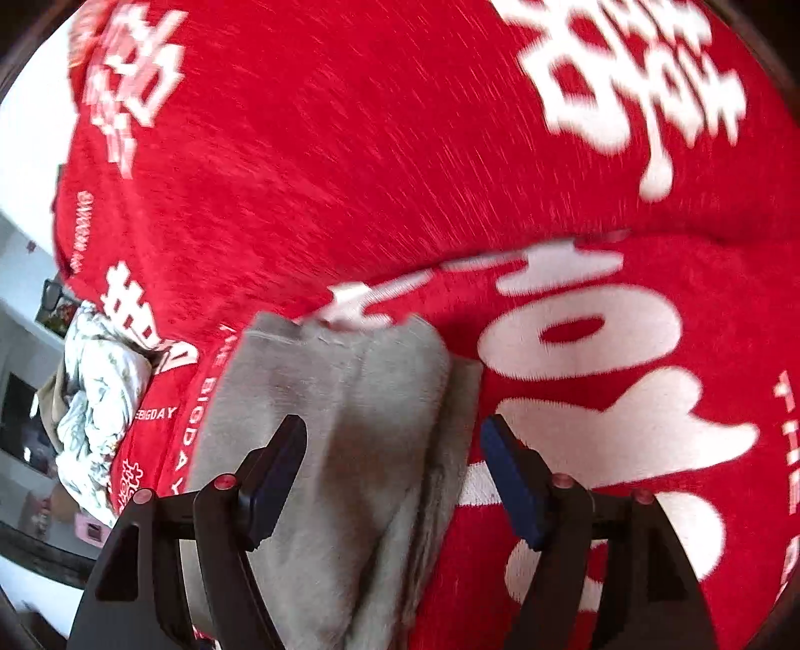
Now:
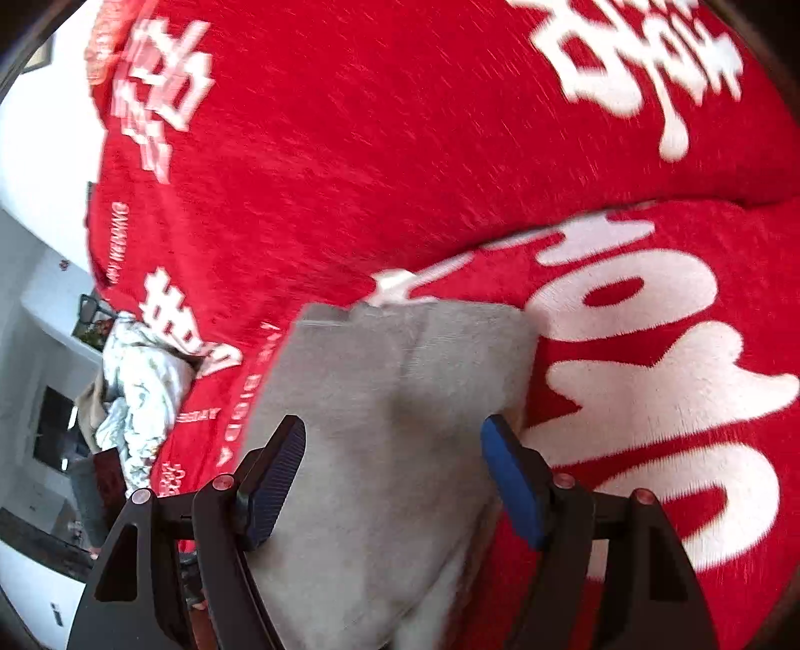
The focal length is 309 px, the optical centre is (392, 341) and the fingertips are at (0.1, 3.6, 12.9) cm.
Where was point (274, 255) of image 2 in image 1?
[230, 264]
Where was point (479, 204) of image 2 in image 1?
[440, 230]
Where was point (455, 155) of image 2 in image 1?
[421, 180]
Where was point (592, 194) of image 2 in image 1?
[562, 226]
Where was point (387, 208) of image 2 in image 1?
[345, 228]
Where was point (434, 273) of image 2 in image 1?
[391, 290]
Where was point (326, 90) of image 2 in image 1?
[293, 98]
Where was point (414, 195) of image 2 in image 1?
[373, 217]
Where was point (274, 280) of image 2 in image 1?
[230, 287]
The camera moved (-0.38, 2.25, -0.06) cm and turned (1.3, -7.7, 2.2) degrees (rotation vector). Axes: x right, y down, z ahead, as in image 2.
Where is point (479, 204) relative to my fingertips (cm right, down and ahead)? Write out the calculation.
Match in image 1: (440, 230)
Lens distortion: too large to triangulate
Estimated depth ≈ 19.3 cm
Right of the camera ≈ 6.0 cm
Down from the camera ≈ -9.5 cm
Offset = (right, down, depth) − fingertips = (6.0, -9.5, 19.3) − (0.1, 3.6, 12.9) = (5.9, -13.1, 6.4) cm
Would closing now pinch that exact spot? no
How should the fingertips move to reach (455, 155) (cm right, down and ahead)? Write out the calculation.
Match in image 1: (421, 180)
Lens distortion: too large to triangulate
Estimated depth ≈ 16.8 cm
Right of the camera ≈ 4.0 cm
Down from the camera ≈ -11.8 cm
Offset = (right, down, depth) − fingertips = (4.0, -11.8, 16.8) − (0.1, 3.6, 12.9) = (3.9, -15.4, 3.9) cm
Would closing now pinch that exact spot? no
